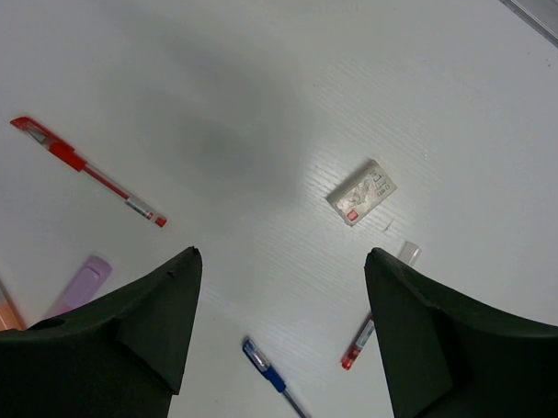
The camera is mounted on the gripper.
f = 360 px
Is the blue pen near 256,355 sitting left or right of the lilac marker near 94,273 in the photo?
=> right
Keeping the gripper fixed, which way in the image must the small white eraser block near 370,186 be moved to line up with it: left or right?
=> left
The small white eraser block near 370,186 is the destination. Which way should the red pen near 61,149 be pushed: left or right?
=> right
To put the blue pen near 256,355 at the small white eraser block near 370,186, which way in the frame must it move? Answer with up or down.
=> up
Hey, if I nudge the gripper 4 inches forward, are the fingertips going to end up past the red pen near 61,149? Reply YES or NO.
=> NO.
